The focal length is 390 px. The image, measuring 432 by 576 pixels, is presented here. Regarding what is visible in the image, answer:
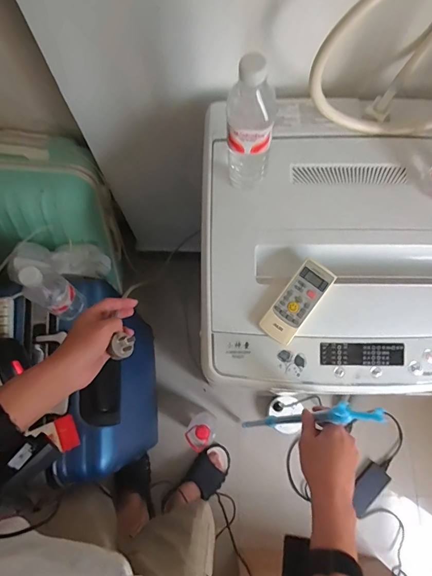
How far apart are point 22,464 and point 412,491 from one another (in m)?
1.435

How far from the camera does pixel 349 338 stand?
595mm

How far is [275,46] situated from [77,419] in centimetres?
74.6

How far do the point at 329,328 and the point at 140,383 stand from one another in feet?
2.320

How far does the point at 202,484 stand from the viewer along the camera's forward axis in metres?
1.315

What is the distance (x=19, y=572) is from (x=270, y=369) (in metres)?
0.387

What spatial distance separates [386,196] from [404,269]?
12.7 cm

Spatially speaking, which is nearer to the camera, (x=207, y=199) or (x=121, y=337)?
(x=121, y=337)

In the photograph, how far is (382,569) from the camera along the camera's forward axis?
1.196 meters

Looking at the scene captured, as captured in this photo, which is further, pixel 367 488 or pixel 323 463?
pixel 367 488

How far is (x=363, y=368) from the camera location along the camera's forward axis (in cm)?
59.4

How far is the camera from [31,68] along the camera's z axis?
34.39 inches

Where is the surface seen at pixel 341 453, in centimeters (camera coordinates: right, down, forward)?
(16.5, 21.8, 50.8)

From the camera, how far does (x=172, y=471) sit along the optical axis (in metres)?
1.339

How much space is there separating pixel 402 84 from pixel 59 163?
76.7 centimetres

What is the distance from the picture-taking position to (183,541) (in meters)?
0.721

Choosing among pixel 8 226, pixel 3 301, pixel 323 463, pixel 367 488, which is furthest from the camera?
pixel 367 488

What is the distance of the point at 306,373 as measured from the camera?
23.57 inches

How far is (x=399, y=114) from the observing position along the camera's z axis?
0.668 meters

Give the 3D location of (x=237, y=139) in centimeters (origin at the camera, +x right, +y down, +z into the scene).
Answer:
(2.8, -19.4, 50.7)

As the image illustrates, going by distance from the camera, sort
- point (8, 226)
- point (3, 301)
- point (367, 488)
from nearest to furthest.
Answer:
1. point (3, 301)
2. point (8, 226)
3. point (367, 488)

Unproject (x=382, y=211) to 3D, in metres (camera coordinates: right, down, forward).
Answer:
(0.276, -0.127, 0.642)

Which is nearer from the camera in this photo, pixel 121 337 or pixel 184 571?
pixel 121 337
